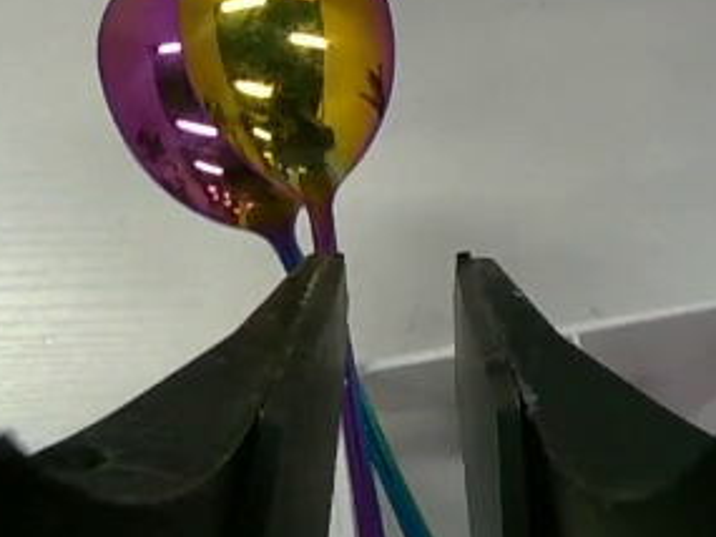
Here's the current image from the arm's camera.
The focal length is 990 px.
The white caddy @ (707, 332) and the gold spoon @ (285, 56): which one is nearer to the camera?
The gold spoon sits closer.

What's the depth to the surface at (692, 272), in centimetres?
Roughly 30.3 cm from the viewpoint.

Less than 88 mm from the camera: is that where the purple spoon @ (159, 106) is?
No.

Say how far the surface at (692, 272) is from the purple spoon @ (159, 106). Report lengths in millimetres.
Roughly 191 mm in a straight line.

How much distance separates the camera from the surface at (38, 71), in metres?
It's roughly 0.293 m from the lens.

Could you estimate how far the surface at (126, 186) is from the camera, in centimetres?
Roughly 28.8 cm.

